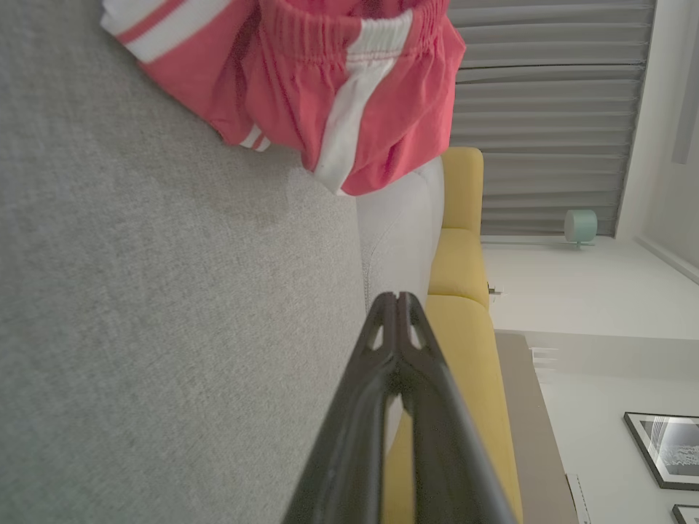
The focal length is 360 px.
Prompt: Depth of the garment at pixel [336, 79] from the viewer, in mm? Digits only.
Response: 136

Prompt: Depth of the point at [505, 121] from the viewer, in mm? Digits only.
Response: 3285

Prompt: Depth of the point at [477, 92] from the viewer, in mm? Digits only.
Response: 3274

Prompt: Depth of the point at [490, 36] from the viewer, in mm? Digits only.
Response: 3077

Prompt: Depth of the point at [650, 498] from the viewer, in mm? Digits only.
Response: 1192

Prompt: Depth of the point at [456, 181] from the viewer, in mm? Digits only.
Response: 2769

